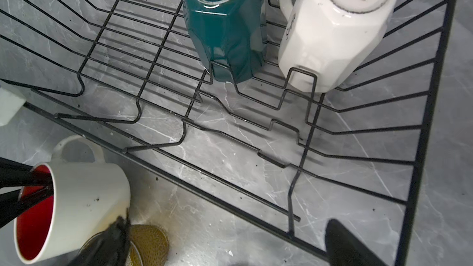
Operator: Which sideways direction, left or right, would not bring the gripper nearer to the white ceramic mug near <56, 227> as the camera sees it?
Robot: right
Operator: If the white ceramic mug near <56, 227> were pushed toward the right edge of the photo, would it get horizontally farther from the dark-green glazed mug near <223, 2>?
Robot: no
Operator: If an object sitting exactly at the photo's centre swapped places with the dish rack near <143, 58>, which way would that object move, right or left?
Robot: left
